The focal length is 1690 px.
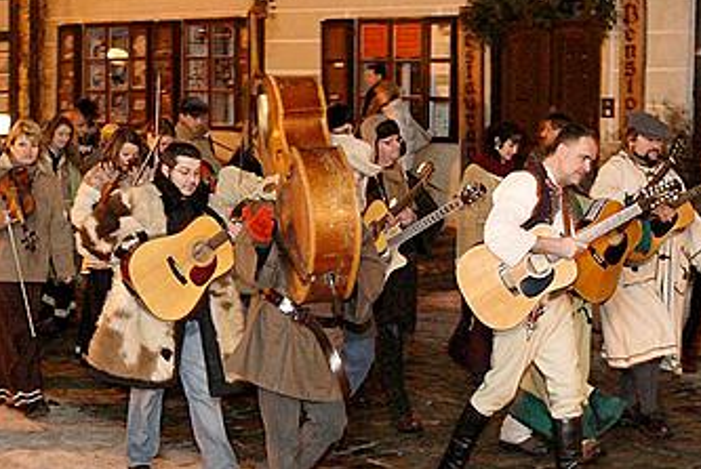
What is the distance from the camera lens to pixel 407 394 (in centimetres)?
997

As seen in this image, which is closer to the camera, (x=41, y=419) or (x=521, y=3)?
(x=41, y=419)

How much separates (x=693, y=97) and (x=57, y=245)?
8315 mm

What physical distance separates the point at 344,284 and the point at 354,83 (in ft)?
39.7

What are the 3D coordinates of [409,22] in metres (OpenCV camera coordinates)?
(0.63, -2.29, 18.19)

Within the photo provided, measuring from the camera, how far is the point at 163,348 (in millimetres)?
7627

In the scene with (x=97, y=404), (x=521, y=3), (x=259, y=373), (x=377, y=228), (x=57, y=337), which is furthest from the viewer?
(x=521, y=3)

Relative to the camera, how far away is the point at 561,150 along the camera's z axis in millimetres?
7309

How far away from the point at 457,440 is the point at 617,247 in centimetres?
116

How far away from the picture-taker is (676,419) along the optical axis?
9.72 m

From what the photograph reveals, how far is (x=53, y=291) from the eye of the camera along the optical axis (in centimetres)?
1264

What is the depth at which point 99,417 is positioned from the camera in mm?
9465

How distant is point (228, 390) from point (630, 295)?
2482 mm

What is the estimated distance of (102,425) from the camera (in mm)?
9227

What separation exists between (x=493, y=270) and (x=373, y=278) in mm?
561

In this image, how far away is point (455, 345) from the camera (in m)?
9.64

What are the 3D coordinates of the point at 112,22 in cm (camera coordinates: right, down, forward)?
(-298, -267, 2096)

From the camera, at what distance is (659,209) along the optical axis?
8.19 m

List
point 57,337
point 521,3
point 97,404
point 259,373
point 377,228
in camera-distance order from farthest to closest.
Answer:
point 521,3 > point 57,337 > point 97,404 > point 377,228 > point 259,373

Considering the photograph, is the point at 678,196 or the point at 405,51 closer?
the point at 678,196

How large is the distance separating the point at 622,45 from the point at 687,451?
8257 millimetres

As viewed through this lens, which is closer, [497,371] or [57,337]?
[497,371]

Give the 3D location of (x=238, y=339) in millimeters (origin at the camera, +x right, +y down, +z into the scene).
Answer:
(-482, 455, 7291)
